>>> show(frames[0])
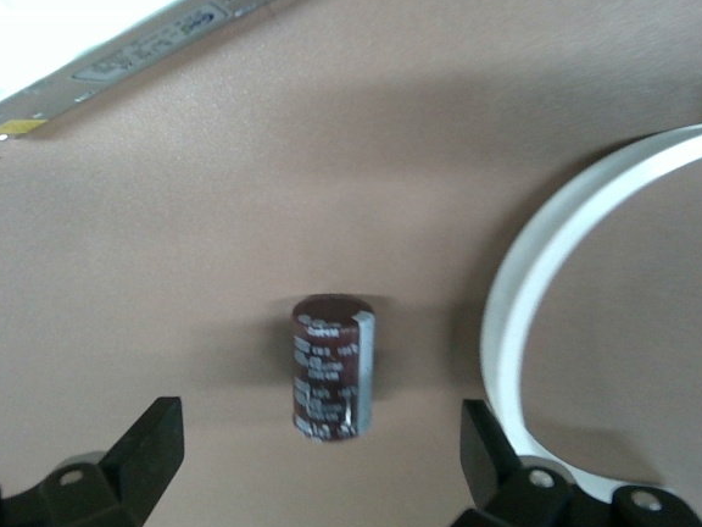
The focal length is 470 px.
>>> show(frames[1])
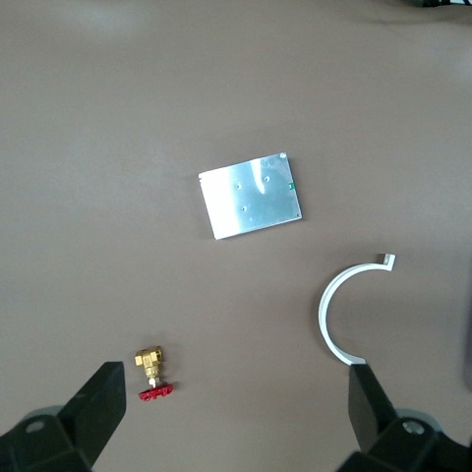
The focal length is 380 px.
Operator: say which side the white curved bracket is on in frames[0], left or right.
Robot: right
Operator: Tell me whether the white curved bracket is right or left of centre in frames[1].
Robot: right
